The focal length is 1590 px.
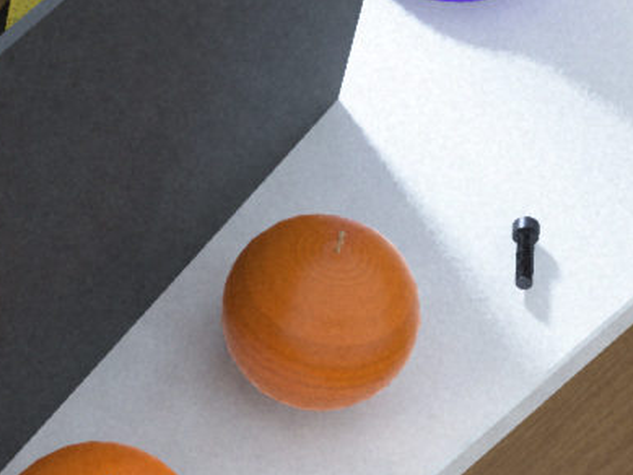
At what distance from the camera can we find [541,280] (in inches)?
28.33

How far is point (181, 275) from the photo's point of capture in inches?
26.91

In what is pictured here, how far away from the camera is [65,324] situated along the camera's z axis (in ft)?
1.921

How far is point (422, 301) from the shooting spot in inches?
27.49

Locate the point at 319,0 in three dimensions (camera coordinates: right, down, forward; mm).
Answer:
(1, -99, 674)

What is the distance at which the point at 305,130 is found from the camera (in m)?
0.752

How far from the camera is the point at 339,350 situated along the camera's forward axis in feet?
1.965

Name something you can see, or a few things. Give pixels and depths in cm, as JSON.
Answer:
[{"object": "bolt", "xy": [524, 249], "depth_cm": 71.8}]

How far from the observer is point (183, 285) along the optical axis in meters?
0.680

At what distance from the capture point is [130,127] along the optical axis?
549mm
